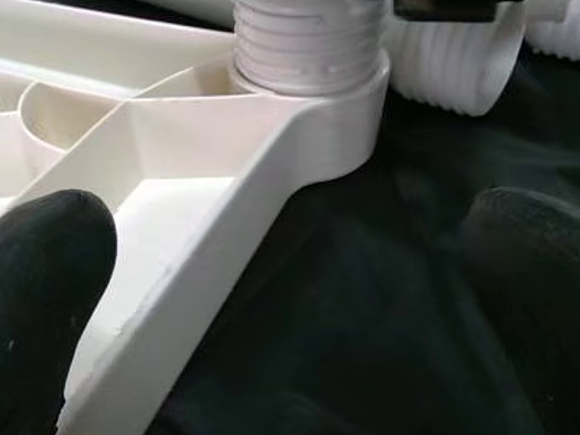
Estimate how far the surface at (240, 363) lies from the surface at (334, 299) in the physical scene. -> Estimated: 3.5 cm.
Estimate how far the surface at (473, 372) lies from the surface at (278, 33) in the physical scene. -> Estimated: 10.6 cm.
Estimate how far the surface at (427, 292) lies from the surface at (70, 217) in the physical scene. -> Estimated: 12.1 cm.
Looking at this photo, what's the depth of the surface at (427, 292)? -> Looks like 17.7 cm.
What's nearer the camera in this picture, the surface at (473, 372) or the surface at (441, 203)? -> The surface at (473, 372), by the look of it.
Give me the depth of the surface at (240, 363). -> Approximately 15.5 cm.
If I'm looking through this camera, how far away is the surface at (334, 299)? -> Roughly 17.5 cm.
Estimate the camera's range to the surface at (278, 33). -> Looks like 16.7 cm.
